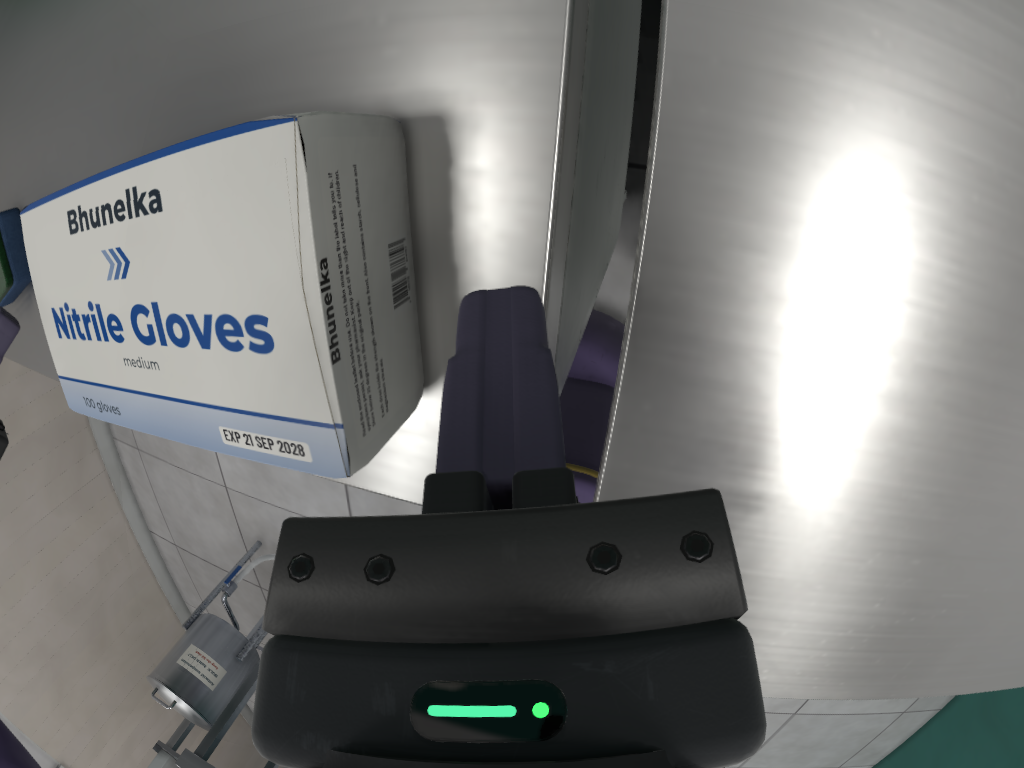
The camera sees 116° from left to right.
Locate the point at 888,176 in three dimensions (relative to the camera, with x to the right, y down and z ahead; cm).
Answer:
(11.1, -6.1, 11.1)

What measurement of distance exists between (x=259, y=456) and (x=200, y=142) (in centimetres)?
11.4

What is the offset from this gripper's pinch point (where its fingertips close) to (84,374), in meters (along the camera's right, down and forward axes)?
(-0.217, 0.014, 0.064)

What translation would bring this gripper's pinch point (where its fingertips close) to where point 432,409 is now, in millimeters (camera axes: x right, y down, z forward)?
(-33, 30, 94)

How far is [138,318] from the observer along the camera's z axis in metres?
0.16

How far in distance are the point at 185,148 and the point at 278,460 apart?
0.12m

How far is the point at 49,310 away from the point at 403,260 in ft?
0.66

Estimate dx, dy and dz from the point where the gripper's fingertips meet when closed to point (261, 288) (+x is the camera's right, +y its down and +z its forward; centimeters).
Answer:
(-7.5, -1.1, 1.1)

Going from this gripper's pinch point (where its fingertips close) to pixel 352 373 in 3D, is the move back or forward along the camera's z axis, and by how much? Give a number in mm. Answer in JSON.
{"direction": "forward", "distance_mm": 29}

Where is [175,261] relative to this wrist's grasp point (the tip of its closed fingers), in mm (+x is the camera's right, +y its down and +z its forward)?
(-115, -24, 16)

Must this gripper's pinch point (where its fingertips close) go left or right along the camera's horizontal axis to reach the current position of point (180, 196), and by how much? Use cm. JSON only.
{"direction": "left", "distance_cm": 10.8}

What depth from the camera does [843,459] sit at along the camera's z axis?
0.498 feet

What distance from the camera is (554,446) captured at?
8.9 centimetres

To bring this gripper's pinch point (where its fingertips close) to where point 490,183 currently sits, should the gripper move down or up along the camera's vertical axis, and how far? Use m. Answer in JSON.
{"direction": "up", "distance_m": 0.055}

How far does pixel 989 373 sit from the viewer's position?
0.12 meters

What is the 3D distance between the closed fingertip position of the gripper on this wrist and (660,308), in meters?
0.05

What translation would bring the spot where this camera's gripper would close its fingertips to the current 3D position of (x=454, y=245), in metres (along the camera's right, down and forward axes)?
(-0.020, -0.035, 0.059)

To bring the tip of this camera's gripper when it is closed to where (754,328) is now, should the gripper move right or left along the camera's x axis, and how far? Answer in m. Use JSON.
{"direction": "right", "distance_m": 0.077}

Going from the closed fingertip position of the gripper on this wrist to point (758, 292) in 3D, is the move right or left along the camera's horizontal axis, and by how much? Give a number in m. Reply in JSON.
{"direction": "right", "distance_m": 0.077}

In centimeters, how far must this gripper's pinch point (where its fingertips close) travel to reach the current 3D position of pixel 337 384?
5.9
